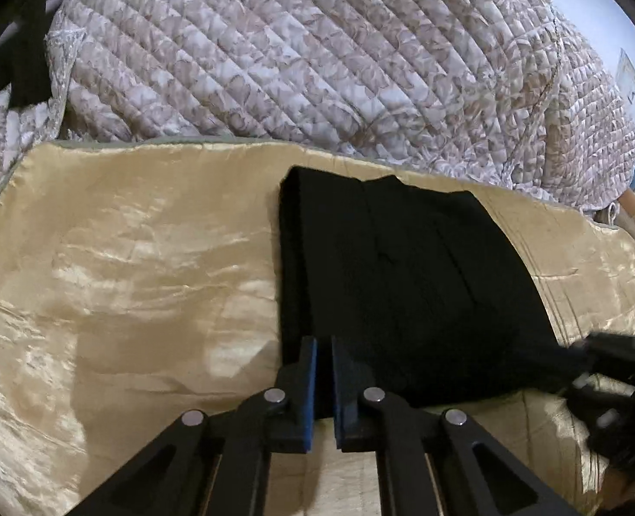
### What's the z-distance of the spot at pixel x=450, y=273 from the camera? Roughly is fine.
174mm

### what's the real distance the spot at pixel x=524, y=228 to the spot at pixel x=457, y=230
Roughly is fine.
165mm

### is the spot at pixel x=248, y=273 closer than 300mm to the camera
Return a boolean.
true

